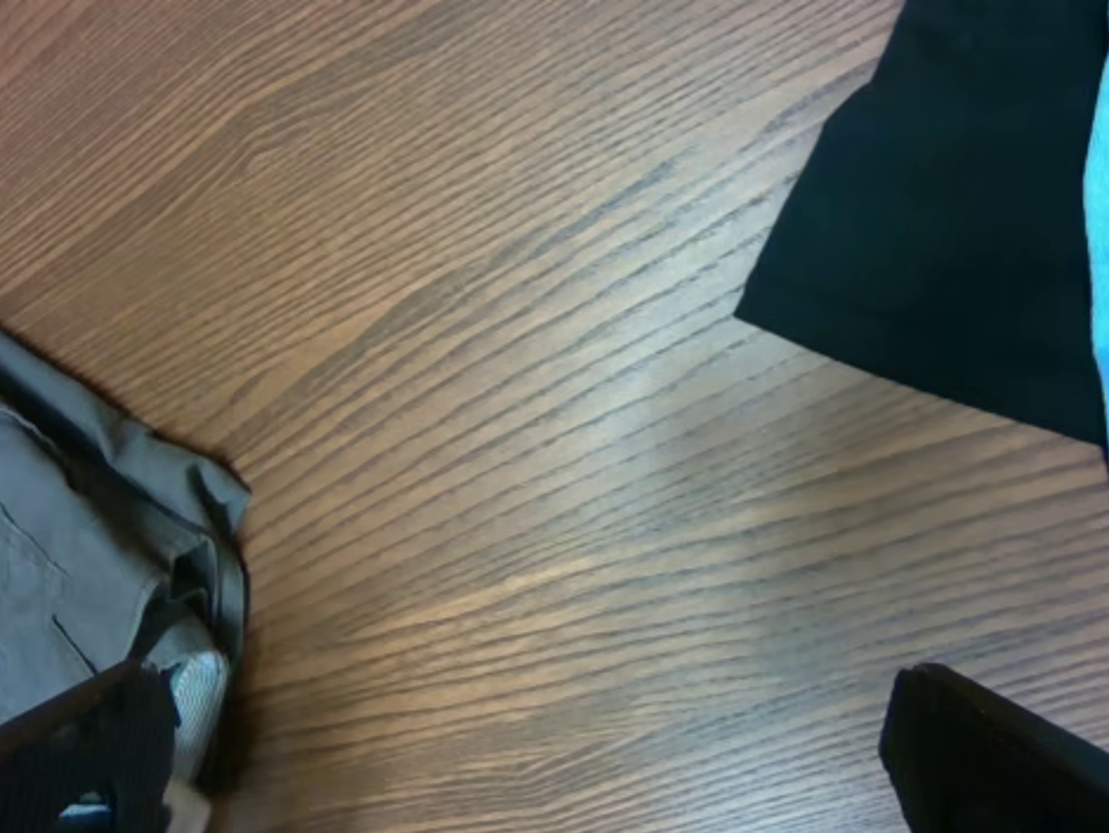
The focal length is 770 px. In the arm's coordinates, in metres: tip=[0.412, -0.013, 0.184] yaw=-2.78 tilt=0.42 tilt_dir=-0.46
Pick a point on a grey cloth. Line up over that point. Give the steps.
Grey cloth: at (12, 553)
Spot straight below the gripper: (685, 453)
Offset right in the image ~ -0.320 m
Offset up in the image ~ -0.064 m
Image right, in the arm's axes = (cos(yaw), sin(yaw)) = (cos(-2.78), sin(-2.78)) = (-0.935, -0.354)
Image up, in the arm's axes = (-sin(yaw), cos(yaw)) = (0.354, -0.935)
Move = offset right * image right + offset up * image up = -0.320 * (-0.935, -0.354) + (-0.064) * (0.354, -0.935) = (0.277, 0.173) m
New position = tip + move = (0.412, -0.013) + (0.277, 0.173) = (0.689, 0.160) m
Distance to move = sqrt(0.277**2 + 0.173**2) = 0.327 m
Lined up before moving (within 0.02 m)? 0.327 >= 0.02, so no
